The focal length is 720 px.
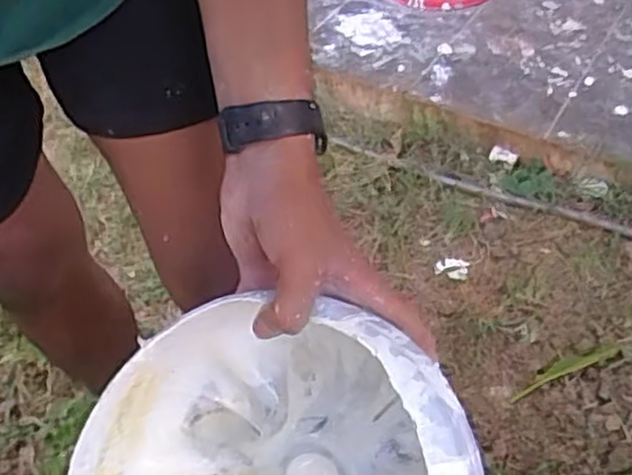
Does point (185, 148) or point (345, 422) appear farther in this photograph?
point (185, 148)

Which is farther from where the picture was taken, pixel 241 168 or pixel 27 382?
pixel 27 382

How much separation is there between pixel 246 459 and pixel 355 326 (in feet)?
0.608

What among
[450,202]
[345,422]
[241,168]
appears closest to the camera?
[241,168]

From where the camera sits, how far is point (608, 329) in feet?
3.627

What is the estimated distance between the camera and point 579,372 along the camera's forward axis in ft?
3.473

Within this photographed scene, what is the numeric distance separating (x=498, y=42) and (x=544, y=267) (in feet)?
1.942

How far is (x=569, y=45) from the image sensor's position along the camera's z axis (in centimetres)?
148.7

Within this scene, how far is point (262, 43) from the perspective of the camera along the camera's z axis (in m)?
0.422

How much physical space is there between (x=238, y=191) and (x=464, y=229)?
0.904 metres

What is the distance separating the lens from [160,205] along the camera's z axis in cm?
57.1

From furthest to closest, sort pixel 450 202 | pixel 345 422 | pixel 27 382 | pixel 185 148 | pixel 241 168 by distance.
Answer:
1. pixel 450 202
2. pixel 27 382
3. pixel 185 148
4. pixel 345 422
5. pixel 241 168

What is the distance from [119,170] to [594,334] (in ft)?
2.680

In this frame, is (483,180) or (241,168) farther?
(483,180)

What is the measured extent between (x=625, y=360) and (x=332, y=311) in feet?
2.689

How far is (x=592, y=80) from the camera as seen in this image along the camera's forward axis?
1.412 metres

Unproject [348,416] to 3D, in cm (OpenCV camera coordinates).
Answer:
(2.4, 12.3, 49.9)

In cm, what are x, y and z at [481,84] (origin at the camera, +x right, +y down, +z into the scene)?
(33.9, -31.0, 143.9)

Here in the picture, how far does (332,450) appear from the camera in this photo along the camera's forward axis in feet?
1.633

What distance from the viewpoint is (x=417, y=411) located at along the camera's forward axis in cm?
37.1

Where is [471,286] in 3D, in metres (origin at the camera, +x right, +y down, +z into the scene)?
(0.264, 0.082, 1.194)

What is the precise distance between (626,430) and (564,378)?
114mm

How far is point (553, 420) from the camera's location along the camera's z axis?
3.325 feet
